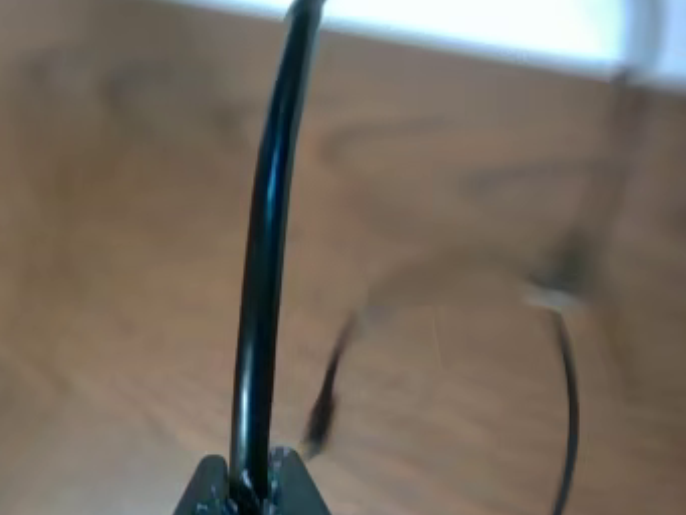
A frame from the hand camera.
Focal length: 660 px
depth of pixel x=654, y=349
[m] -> 0.433 m
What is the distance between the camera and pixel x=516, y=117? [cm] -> 48.7 cm
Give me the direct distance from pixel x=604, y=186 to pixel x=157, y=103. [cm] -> 33.9 cm
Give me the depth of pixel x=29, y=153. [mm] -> 533 mm
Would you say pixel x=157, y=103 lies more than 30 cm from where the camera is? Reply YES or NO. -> YES
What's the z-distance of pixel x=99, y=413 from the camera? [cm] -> 46.1 cm
